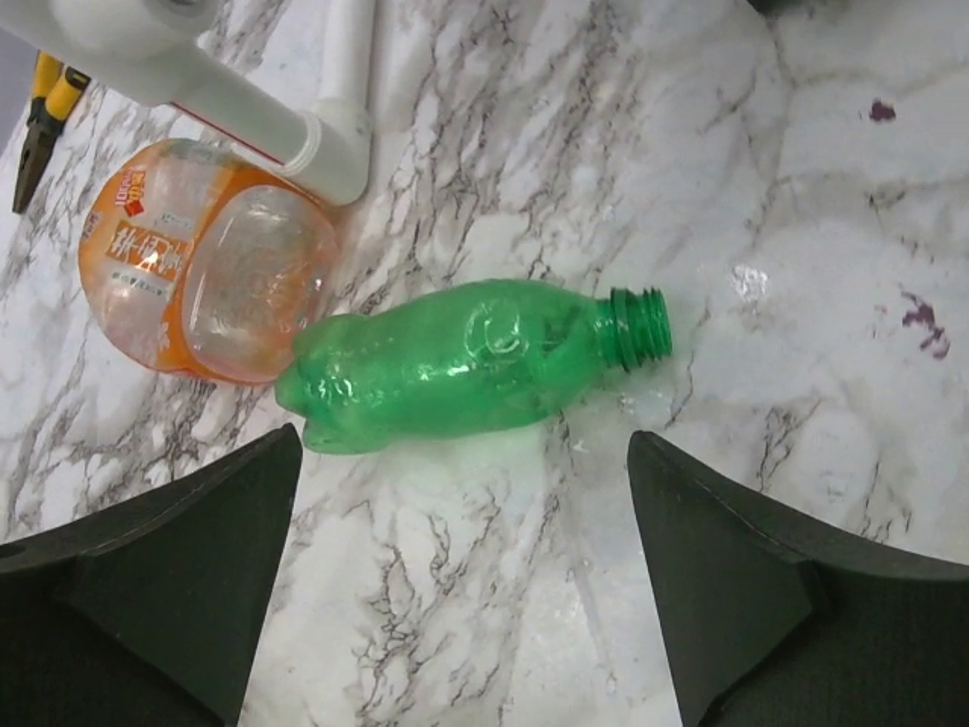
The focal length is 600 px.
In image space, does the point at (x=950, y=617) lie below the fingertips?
Yes
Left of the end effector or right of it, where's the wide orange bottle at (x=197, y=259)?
Left
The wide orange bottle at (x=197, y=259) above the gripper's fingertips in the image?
Yes
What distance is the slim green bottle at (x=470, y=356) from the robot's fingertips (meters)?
0.071 m
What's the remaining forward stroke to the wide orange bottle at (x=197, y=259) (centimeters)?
12.3 cm
